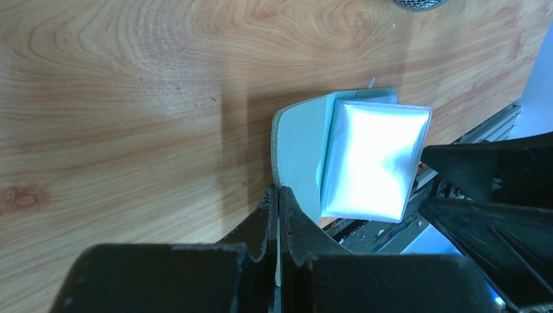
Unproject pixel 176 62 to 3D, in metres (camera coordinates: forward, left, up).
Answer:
(0.120, 0.045, 0.041)

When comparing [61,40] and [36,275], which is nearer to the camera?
[61,40]

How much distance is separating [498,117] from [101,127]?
2.088 ft

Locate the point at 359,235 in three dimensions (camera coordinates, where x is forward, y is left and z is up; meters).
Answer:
(0.308, -0.085, -0.084)

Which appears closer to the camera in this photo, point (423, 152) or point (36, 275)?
point (36, 275)

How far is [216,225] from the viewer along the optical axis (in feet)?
0.55

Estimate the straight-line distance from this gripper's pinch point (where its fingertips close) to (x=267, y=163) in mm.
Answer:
32

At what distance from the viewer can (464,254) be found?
172mm

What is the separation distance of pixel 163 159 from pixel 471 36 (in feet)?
1.12

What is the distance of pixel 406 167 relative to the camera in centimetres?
19.8

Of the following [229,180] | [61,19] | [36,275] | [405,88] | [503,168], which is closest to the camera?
[61,19]

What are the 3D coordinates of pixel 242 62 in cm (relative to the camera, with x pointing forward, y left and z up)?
(14.0, 1.9, 4.8)

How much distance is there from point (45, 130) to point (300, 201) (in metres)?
0.13

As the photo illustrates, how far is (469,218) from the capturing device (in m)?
0.16

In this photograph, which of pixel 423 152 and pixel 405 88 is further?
pixel 405 88

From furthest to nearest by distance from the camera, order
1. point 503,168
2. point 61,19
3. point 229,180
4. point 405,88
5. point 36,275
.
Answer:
point 405,88 > point 503,168 > point 229,180 > point 36,275 > point 61,19

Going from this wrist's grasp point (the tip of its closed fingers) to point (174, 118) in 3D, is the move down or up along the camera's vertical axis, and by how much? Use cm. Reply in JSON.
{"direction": "up", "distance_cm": 3.6}

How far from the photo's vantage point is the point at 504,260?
16.4 cm

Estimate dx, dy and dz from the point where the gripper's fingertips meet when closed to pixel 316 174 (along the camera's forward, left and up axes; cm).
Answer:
(4.0, -2.5, 0.7)

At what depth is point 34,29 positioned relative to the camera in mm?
89

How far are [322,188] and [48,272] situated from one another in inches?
6.18

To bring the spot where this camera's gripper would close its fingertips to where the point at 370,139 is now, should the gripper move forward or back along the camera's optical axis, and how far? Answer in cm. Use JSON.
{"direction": "forward", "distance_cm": 4.1}

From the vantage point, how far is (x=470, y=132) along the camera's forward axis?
1.458ft

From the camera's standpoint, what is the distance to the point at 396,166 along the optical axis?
0.20 metres

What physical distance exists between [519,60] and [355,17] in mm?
459

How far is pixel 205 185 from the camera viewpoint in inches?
6.01

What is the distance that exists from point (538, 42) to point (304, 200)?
1.945ft
